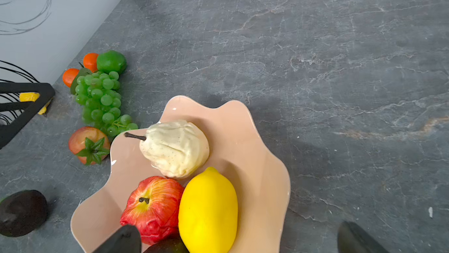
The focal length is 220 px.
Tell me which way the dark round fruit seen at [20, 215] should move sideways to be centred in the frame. right
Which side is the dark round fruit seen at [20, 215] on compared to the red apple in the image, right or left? left
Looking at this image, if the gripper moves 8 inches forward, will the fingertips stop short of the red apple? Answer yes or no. no
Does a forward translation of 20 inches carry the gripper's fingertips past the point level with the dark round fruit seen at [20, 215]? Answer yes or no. yes
